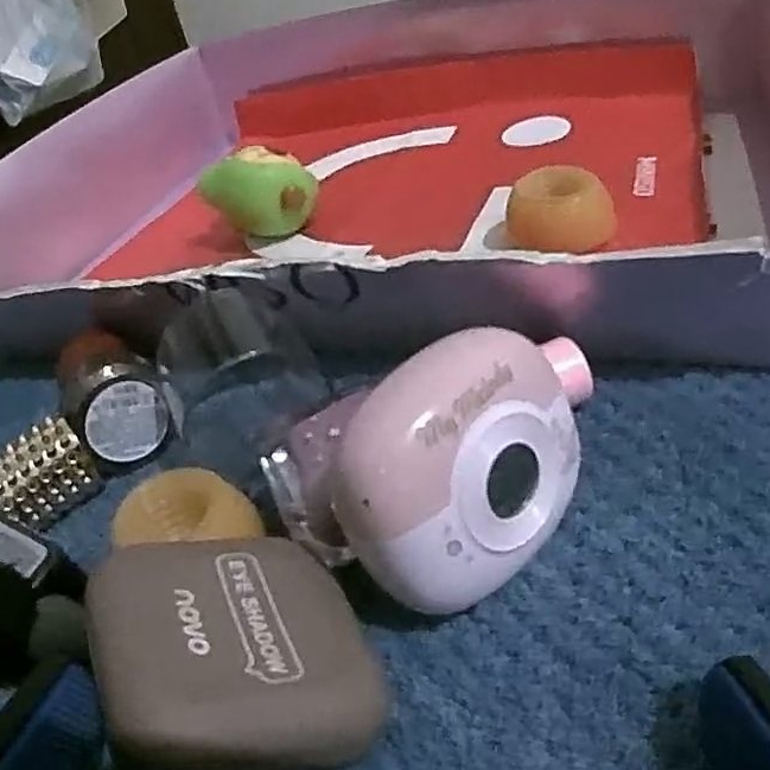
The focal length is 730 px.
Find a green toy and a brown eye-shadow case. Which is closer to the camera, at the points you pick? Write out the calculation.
Green toy: pixel (260, 195), depth ≈ 26.4 cm
Brown eye-shadow case: pixel (234, 660), depth ≈ 11.5 cm
Compare the depths: 11.5 < 26.4
Answer: brown eye-shadow case
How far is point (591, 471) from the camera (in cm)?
15.8
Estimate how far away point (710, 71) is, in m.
0.294
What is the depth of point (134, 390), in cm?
18.8
